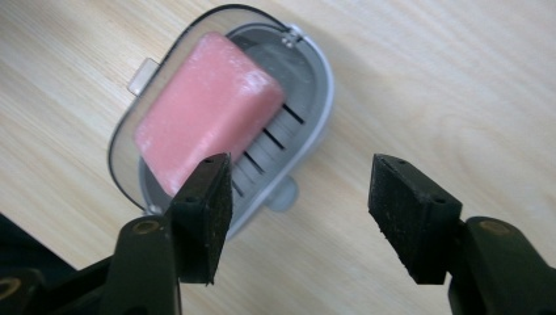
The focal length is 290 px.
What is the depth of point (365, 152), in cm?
18.6
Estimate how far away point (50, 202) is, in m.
0.220
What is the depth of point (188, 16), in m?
0.185
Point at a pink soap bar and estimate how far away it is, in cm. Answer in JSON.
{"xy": [215, 106], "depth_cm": 13.6}
